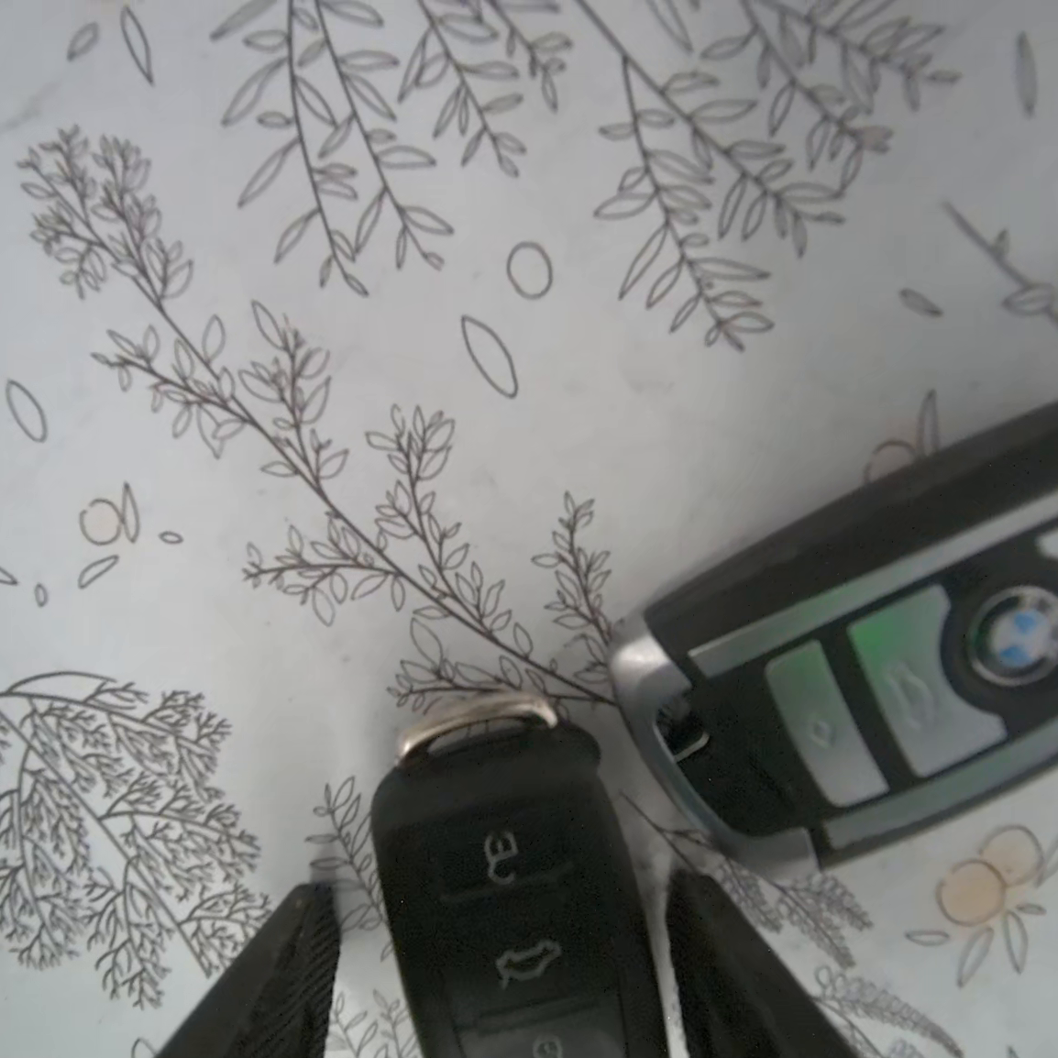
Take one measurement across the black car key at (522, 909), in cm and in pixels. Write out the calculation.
Physical size ≈ 3.2 cm
Endpoints: (394, 939), (635, 884)
Size in pixels = √((635 − 394)² + (939 − 884)²) = 247 px
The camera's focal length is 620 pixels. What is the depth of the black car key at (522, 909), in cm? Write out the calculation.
Depth = focal length × physical size ÷ size in pixels = 620 × 3.2 ÷ 247 = 8.0 cm
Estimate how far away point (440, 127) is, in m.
0.078
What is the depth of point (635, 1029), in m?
0.083
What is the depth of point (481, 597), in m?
0.089
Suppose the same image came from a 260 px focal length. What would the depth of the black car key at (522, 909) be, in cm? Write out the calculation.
Depth = focal length × physical size ÷ size in pixels = 260 × 3.2 ÷ 247 = 3.4 cm
